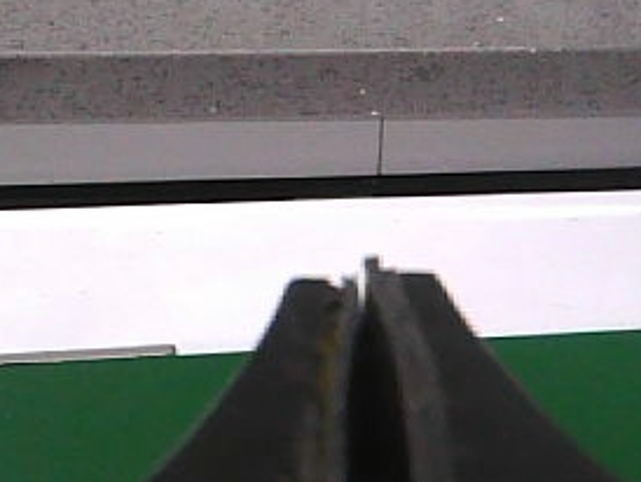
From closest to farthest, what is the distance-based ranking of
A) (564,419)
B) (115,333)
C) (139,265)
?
(564,419)
(115,333)
(139,265)

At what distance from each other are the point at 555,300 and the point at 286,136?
0.166 meters

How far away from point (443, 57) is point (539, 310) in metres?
0.135

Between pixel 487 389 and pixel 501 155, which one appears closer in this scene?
pixel 487 389

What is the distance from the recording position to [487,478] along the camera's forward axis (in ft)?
0.262

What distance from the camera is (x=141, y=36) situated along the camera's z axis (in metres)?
0.584

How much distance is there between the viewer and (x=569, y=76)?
23.19 inches

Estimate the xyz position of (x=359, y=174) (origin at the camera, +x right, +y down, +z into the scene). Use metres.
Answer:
(0.022, -0.037, 0.641)

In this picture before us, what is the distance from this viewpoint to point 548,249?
605 millimetres

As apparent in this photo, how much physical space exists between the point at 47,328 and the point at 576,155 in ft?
0.973

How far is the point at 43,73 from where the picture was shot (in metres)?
0.577

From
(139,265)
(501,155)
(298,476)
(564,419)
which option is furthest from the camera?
(501,155)

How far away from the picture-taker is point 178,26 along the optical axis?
59.3 centimetres

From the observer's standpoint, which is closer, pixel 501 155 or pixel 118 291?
pixel 118 291

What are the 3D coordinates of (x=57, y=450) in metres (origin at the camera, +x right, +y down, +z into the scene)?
(-0.091, 0.071, 0.416)

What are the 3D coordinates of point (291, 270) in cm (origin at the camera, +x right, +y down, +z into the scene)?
(-1.5, 1.5, 59.1)

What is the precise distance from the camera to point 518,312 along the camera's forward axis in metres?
0.569

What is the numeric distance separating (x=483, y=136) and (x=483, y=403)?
0.544 metres

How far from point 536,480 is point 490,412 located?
11 millimetres

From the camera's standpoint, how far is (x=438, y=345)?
0.102m

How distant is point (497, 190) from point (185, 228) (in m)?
0.179

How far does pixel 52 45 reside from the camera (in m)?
0.577
